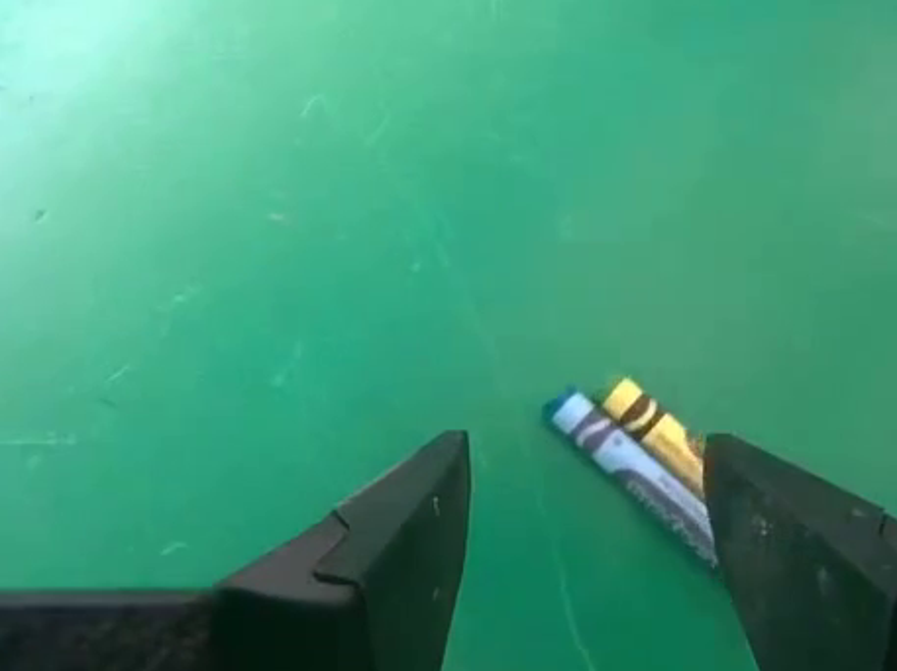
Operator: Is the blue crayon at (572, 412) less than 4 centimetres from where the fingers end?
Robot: yes
